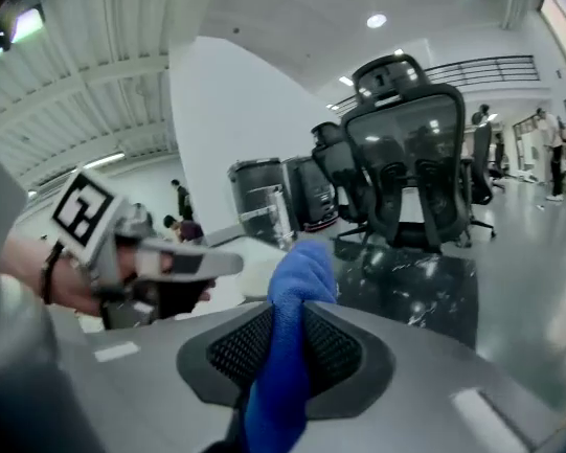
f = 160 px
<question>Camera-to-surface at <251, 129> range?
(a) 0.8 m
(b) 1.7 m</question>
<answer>b</answer>
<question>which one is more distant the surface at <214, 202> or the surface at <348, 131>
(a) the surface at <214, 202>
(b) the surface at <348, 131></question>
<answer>a</answer>
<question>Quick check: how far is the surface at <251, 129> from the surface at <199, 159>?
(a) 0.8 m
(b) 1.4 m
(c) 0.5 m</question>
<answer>a</answer>
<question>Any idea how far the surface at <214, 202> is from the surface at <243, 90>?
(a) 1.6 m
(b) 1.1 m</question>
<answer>a</answer>
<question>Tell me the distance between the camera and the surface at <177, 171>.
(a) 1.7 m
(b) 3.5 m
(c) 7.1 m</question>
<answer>b</answer>
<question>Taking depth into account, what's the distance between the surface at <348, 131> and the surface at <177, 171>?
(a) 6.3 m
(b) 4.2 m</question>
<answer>b</answer>
